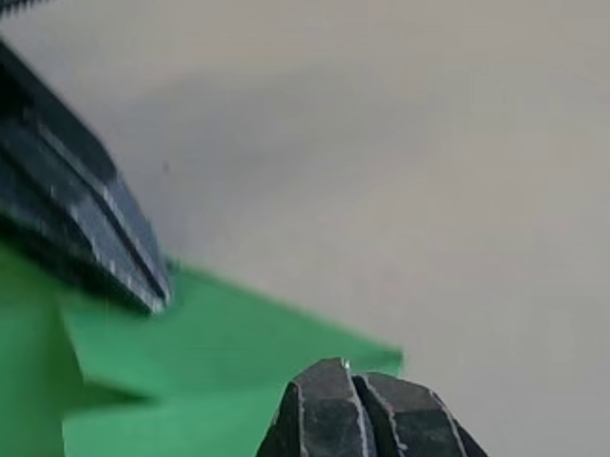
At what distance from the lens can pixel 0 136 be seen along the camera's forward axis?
0.158 meters

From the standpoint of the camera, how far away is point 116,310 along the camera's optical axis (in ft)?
0.526

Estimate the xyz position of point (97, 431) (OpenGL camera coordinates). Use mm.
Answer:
(-38, -37, -132)

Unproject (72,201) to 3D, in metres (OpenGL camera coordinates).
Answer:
(-0.049, 0.006, -0.157)

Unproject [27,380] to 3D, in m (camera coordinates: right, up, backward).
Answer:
(-0.056, -0.031, -0.146)

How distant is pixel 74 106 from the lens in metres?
0.195

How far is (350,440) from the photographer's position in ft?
0.233

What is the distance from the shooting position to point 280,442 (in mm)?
73

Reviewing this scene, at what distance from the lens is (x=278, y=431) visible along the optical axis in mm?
75

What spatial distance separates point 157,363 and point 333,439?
84mm

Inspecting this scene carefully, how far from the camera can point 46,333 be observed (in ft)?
0.508

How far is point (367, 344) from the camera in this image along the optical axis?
149 mm

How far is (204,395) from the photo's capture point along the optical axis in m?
0.141

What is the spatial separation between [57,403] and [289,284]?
5.1 centimetres
